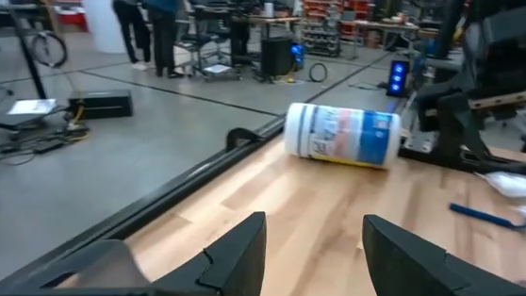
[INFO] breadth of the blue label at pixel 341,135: 9.9 centimeters
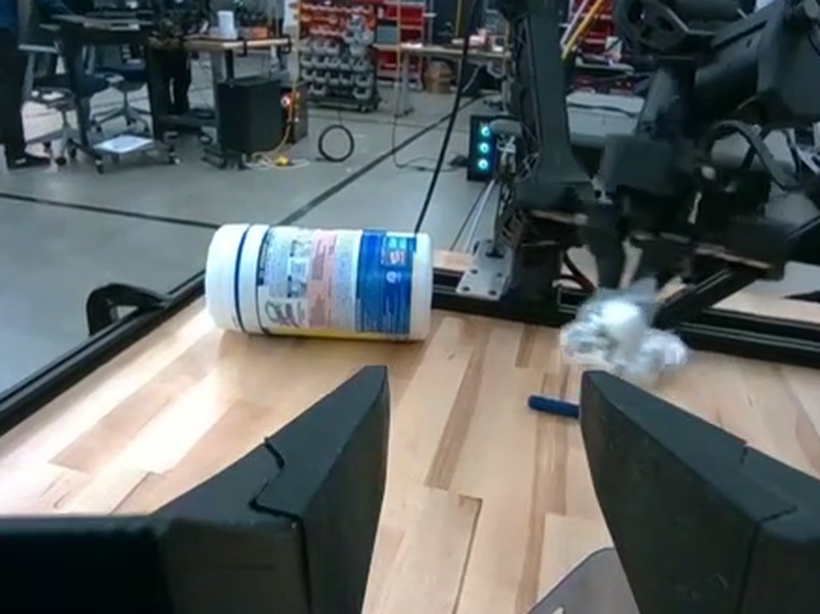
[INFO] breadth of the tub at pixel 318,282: 9.9 centimeters
